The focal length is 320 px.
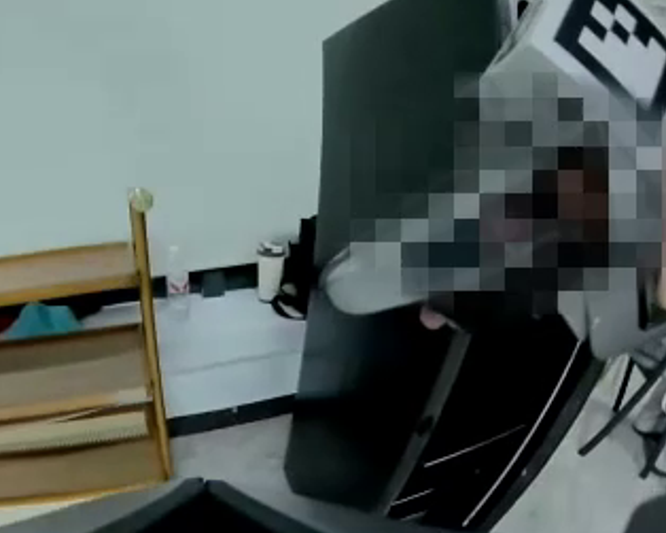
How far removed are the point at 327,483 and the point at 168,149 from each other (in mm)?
950

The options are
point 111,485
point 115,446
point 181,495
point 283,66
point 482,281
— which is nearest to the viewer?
point 181,495

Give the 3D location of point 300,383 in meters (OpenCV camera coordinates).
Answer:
(-0.070, 0.287, 0.771)

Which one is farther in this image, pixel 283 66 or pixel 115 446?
pixel 283 66

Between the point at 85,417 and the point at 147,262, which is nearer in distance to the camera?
the point at 147,262

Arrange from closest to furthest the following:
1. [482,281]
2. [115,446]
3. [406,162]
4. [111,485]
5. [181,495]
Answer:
[181,495]
[482,281]
[406,162]
[111,485]
[115,446]

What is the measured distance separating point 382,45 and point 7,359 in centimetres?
96.7

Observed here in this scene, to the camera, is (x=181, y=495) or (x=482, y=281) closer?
(x=181, y=495)

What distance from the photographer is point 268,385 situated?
3.313ft

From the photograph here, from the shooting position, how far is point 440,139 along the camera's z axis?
0.384m

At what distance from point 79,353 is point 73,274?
29.1cm

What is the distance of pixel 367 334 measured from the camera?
532mm

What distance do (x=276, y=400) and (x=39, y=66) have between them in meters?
1.259

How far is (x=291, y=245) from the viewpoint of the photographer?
110.6 centimetres

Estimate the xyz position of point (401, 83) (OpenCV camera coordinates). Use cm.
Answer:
(10.0, -23.4, 42.4)

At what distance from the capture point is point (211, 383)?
2.901ft

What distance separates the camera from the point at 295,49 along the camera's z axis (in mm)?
962

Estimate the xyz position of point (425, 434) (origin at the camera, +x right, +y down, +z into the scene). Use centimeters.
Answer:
(14.4, 22.9, 44.3)

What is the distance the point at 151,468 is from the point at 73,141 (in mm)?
973

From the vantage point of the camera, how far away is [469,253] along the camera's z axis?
0.124 m

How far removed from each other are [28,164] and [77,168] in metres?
0.136

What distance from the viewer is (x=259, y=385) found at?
0.990 meters

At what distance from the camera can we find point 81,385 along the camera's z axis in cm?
46.8
